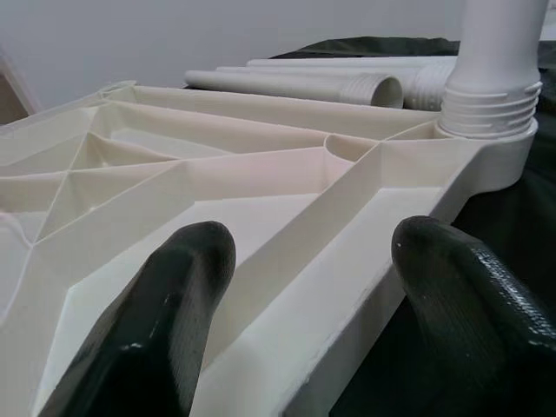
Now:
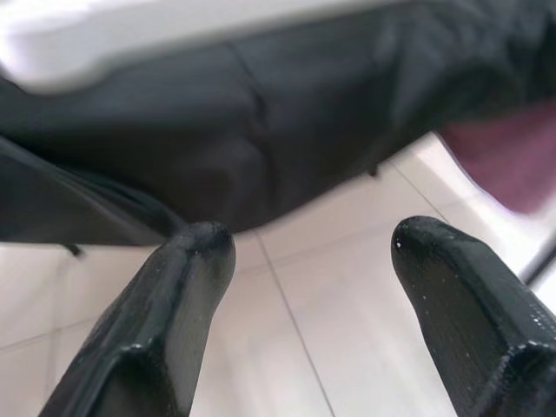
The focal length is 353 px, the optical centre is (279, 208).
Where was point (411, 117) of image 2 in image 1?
out of view
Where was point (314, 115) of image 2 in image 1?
out of view
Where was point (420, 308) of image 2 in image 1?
on the gripper
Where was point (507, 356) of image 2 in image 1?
on the gripper
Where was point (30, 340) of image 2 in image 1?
out of view
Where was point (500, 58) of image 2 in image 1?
out of view
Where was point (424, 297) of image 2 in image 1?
on the gripper
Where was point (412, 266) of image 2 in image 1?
on the gripper
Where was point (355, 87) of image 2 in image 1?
out of view
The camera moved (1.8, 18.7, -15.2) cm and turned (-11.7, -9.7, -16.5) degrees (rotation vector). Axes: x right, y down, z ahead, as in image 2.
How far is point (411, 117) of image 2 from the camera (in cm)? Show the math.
Same point in image 1: out of view, so can't triangulate
Estimated depth ≈ 23.7 cm
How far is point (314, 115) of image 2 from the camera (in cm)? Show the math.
Same point in image 1: out of view, so can't triangulate
Estimated depth ≈ 21.4 cm
